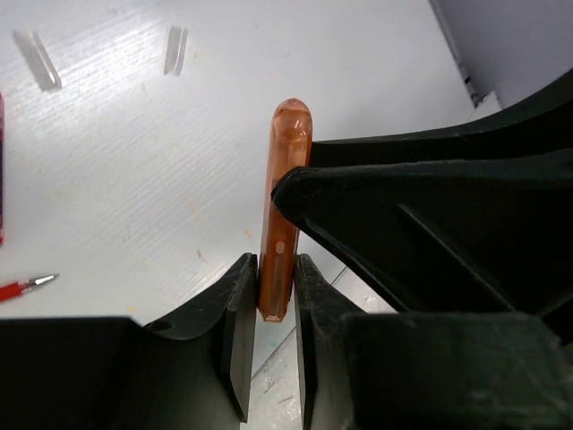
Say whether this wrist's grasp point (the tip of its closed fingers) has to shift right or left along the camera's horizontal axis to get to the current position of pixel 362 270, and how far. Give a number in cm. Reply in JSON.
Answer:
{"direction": "right", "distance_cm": 2.8}

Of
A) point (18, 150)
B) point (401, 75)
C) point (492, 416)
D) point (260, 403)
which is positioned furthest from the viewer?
point (401, 75)

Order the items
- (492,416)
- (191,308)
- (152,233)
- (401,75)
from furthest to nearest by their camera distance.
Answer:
(401,75) > (152,233) > (191,308) > (492,416)

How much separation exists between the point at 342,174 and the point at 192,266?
26.4cm

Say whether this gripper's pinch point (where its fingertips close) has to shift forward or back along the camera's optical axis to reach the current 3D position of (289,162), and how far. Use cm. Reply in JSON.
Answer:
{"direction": "back", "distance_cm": 4.3}

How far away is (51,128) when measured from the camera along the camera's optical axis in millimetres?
273

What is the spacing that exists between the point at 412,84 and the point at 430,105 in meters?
0.047

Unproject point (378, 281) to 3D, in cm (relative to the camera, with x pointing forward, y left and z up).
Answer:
(10.6, -2.7, -1.9)

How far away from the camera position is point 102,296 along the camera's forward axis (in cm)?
29.2

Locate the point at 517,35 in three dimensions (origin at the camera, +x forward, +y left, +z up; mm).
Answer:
(538, -354, 286)

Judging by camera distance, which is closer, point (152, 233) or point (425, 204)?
point (425, 204)

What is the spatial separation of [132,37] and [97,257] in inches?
7.63

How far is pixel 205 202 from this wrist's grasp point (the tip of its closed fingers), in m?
0.207

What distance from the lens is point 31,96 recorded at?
0.874 feet

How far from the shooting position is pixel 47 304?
0.271 meters

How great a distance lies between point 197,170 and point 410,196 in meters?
0.270

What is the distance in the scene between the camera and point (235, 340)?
2.36 inches

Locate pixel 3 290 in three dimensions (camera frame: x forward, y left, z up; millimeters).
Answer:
(252, 208, -51)

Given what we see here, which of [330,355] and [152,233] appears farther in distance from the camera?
[152,233]

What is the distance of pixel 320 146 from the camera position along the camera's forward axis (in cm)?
12.2

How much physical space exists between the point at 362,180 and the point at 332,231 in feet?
0.058

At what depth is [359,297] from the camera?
1.452 feet

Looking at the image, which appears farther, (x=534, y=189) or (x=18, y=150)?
(x=18, y=150)

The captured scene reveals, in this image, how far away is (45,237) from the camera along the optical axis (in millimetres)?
271

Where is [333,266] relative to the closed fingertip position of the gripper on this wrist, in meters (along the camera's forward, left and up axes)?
(0.275, -0.059, -0.040)

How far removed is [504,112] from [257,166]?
0.881 feet

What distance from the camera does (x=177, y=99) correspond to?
1.068ft
